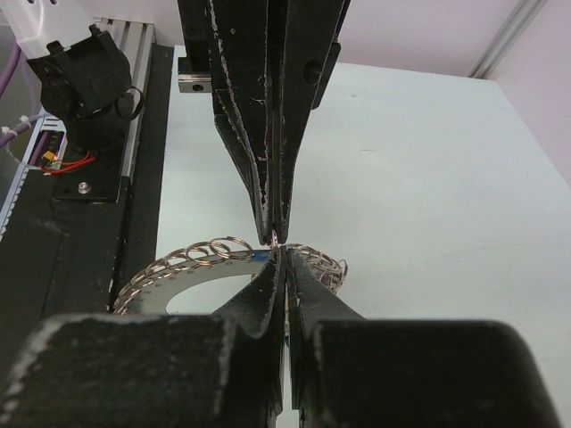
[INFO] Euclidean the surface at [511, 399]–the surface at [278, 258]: 102 millimeters
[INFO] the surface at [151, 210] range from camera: 438 millimeters
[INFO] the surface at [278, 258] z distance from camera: 129 millimeters
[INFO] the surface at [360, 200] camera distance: 522 millimeters
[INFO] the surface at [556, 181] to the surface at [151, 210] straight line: 705 millimeters
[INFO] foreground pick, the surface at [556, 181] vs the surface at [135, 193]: the surface at [135, 193]
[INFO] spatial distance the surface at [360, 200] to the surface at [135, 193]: 314 millimeters
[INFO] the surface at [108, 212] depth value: 419 millimeters
